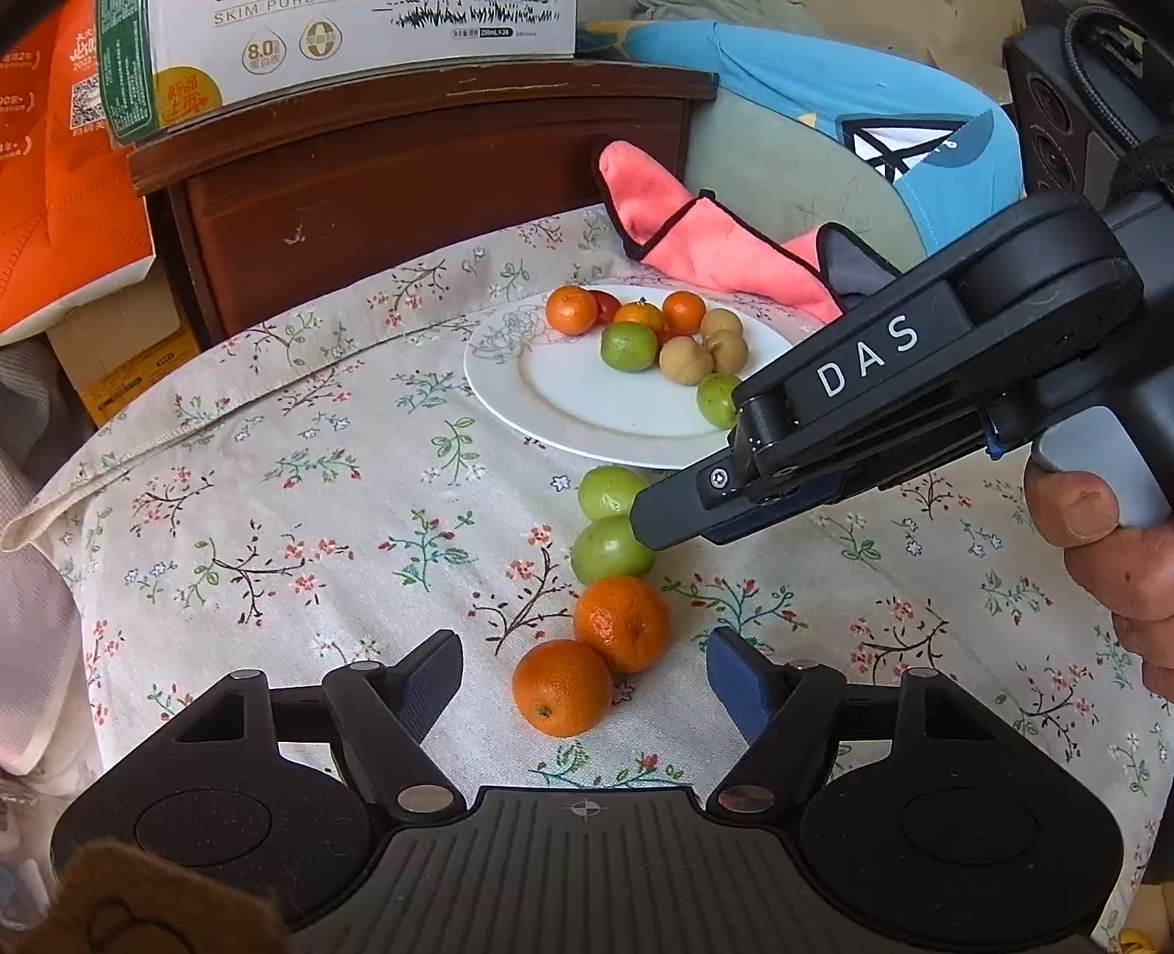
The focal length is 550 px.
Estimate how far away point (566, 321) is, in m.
0.322
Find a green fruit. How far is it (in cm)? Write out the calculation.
Pixel: (629, 346)
Endpoints: (600, 347), (657, 347)
Size in the image = 657 − 600 = 57 px
True size ≈ 3.2 cm
Distance = focal length × true size ÷ size in the image = 550 × 3.2 ÷ 57 = 30.9 cm
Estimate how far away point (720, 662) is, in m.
0.125
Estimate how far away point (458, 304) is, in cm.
36.0
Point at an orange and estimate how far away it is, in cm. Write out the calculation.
Pixel: (621, 617)
Endpoints: (586, 587), (661, 654)
Size in the image = √((661 − 586)² + (654 − 587)²) = 101 px
True size ≈ 3.3 cm
Distance = focal length × true size ÷ size in the image = 550 × 3.3 ÷ 101 = 18.0 cm
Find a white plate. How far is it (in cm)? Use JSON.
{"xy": [552, 385], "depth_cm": 29.3}
